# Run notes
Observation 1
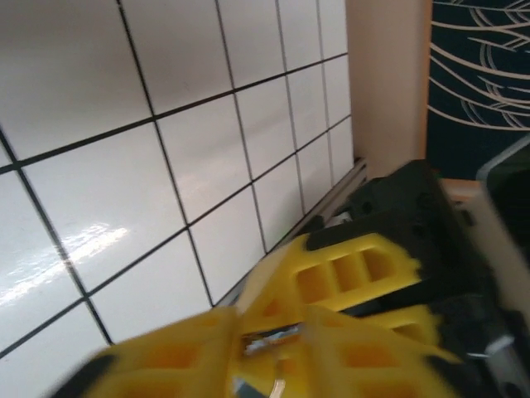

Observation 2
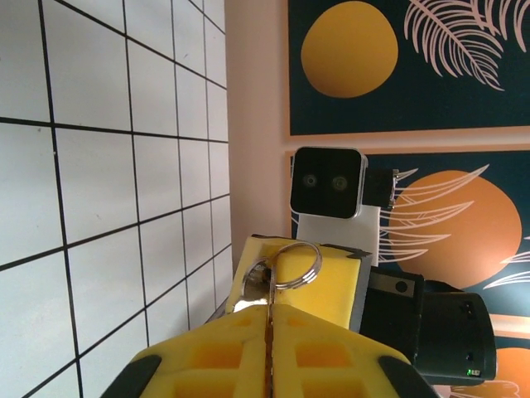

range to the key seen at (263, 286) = 4.5 in
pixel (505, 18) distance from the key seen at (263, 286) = 27.4 in
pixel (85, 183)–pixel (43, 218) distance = 2.0 in
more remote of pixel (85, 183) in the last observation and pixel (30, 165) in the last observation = Pixel (85, 183) in the last observation
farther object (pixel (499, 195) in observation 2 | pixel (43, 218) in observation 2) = Pixel (499, 195) in observation 2
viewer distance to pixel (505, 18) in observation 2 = 21.9 in
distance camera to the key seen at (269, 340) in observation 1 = 3.8 in
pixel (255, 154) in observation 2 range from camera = 26.9 in
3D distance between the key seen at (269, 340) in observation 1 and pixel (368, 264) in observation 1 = 1.7 in
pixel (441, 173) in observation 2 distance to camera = 24.0 in
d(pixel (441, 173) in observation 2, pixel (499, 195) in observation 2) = 4.2 in
